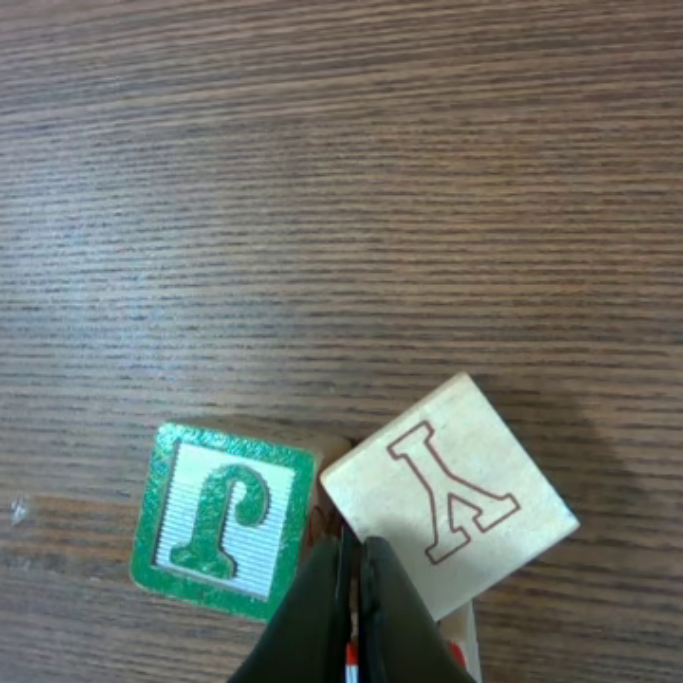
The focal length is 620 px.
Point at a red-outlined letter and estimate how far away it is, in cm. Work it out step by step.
Location: (454, 492)
Endpoints: (407, 430), (471, 527)
Apparent size = √((471 − 407)² + (527 − 430)²) = 116 px
Real size ≈ 1.8 cm
Distance from the camera = focal length × real size / apparent size = 620 × 1.8 / 116 = 9.6 cm
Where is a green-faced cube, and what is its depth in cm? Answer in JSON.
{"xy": [234, 503], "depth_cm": 10.5}
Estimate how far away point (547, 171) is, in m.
0.127
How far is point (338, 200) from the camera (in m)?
0.136
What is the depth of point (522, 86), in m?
0.130
